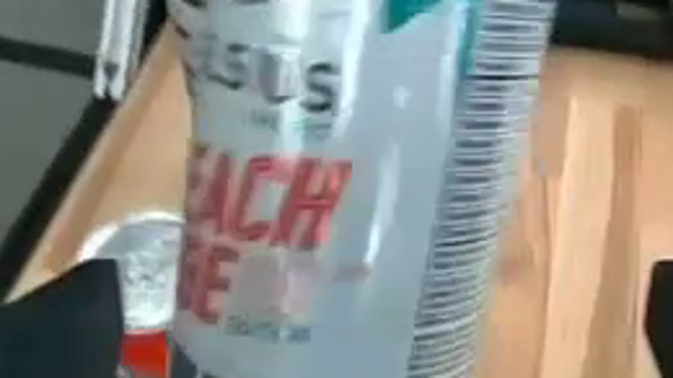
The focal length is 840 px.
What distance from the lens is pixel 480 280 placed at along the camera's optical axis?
0.141 meters

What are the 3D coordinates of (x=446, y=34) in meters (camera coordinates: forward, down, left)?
(0.118, -0.022, -0.016)

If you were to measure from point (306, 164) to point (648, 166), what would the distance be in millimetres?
408

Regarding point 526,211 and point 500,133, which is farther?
point 526,211

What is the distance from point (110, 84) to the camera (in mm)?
535

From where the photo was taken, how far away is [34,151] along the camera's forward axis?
1655 millimetres

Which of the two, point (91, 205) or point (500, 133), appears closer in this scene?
point (500, 133)

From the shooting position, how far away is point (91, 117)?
523 millimetres

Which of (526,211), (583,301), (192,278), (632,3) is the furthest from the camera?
(632,3)

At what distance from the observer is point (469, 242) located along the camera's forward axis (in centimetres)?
13.5

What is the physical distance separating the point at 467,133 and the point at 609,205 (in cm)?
37.1

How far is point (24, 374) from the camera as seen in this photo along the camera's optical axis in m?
0.077

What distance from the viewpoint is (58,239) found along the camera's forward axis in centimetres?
46.5

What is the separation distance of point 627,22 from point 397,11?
1.546 ft

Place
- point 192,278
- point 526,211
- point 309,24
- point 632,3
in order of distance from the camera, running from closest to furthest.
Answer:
point 309,24 → point 192,278 → point 526,211 → point 632,3

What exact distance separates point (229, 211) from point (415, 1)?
4.4 centimetres

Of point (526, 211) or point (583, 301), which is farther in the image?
point (526, 211)

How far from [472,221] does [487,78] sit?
0.023 metres

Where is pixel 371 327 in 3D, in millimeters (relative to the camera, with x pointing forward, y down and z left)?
(135, 22, -6)

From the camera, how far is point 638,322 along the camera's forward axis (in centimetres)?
42.6

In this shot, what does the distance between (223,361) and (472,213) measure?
4.8cm

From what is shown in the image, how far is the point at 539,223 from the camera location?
1.526 feet

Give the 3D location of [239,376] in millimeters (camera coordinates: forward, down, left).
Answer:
(141, 31, 16)
